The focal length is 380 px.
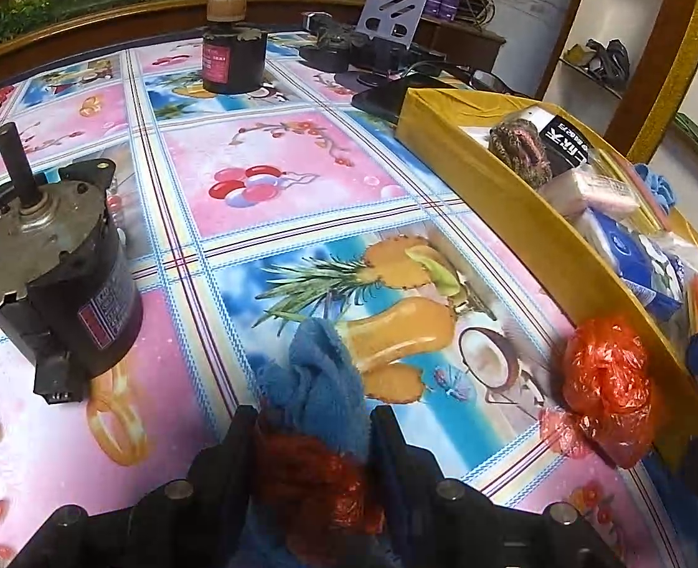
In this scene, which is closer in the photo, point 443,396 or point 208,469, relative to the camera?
point 208,469

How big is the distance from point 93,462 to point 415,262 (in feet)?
0.556

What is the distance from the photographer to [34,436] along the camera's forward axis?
0.097 m

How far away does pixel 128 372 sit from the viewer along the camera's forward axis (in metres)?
0.125

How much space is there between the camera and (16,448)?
0.300 ft

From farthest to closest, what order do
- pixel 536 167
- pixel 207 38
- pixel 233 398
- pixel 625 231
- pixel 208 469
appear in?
1. pixel 207 38
2. pixel 536 167
3. pixel 625 231
4. pixel 233 398
5. pixel 208 469

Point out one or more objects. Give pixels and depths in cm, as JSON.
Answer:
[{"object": "blue cloth", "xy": [316, 370], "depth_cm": 10.9}, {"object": "yellow box", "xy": [496, 196], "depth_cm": 21.7}, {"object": "phone stand", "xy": [391, 12], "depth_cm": 31.6}, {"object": "grey electric motor", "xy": [48, 277], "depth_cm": 8.1}, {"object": "fruit-patterned tablecloth", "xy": [291, 164], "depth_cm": 23.2}, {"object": "dark jar", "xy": [231, 52], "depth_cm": 27.1}]

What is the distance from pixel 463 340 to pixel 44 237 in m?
0.170

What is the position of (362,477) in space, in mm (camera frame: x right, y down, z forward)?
(4, 49, 88)

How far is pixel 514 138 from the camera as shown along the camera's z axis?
0.740 ft

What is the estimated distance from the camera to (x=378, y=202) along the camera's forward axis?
22.2cm

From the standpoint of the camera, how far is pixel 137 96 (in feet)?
0.914

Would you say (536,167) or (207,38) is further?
(207,38)

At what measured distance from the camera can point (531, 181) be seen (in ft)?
0.776

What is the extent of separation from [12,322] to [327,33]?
46.2cm

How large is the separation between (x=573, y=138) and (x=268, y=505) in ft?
1.157

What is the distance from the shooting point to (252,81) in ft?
0.993

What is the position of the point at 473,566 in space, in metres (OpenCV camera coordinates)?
(0.024, 0.050, 0.053)
